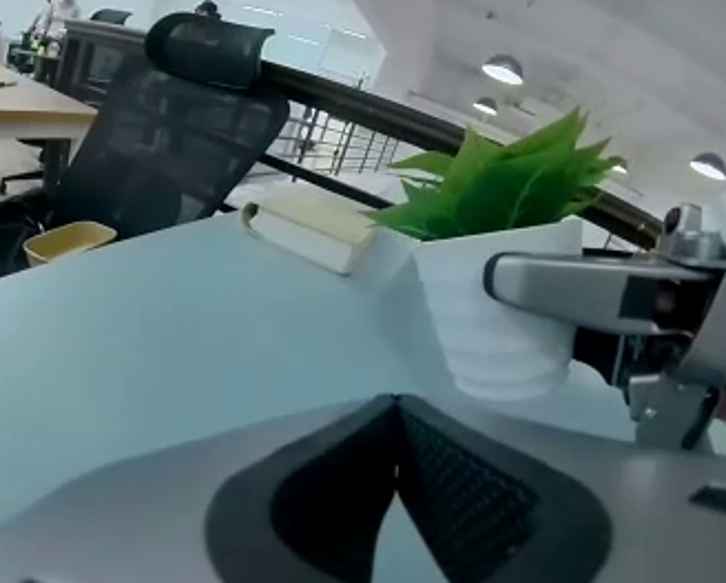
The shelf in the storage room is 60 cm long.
Need depth of the potted plant seen at (472, 304) from the camera. 17.2 cm.
farther from camera: the spot at (169, 242) than the spot at (94, 362)? Yep.
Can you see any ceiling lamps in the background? Yes, several hanging lamps.
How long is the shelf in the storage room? The shelf in the storage room is 60 cm long.
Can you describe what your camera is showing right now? My camera shows a pale tabletop with a green plant in a white pot, a book-like object and a metal arm, with a black office chair and a bright room behind.
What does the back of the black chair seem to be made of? It seems to be made of mesh fabric.
